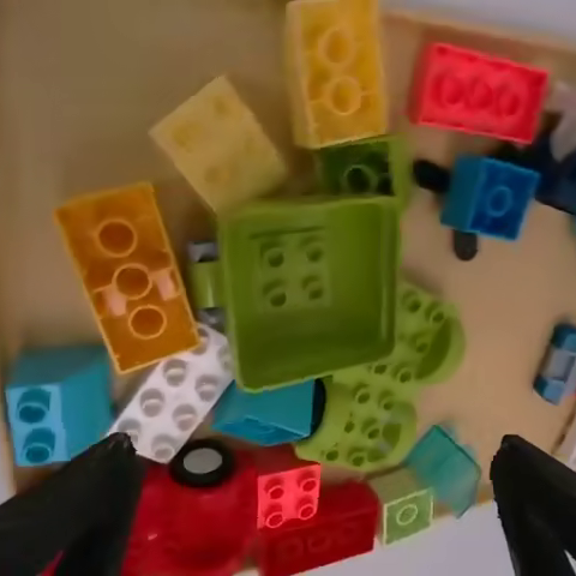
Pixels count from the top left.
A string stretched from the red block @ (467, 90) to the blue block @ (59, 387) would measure 20.6 cm.
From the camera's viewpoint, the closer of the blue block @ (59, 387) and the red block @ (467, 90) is the blue block.
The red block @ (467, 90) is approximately 3.4 cm in width.
